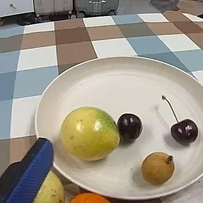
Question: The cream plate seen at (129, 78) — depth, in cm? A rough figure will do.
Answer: Estimated at 29 centimetres.

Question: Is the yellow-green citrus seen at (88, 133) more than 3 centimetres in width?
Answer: Yes.

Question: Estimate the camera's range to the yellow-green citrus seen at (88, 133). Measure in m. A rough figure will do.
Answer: Around 0.17 metres.

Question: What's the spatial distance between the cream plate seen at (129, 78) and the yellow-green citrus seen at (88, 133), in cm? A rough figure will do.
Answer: About 14 centimetres, straight-line.

